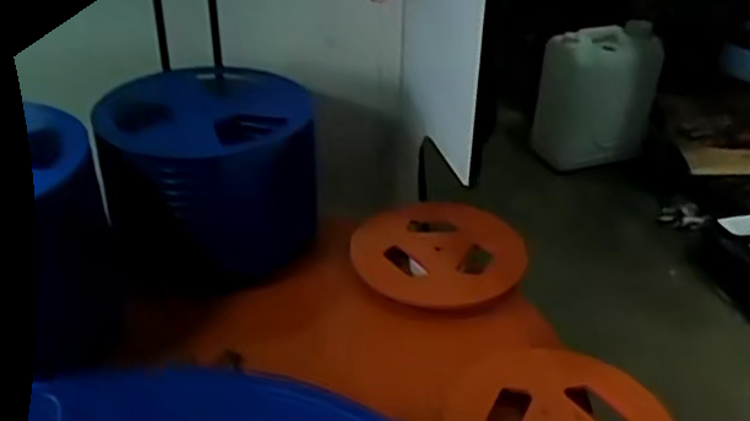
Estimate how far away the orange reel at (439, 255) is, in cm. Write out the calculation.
Endpoints: (350, 255), (527, 255)
Physical size ≈ 27.6 cm
Size in the image = 527 − 350 = 177 px
Focal length ≈ 790 px
Depth = focal length × physical size / size in the image = 790 × 27.6 / 177 = 123.2 cm
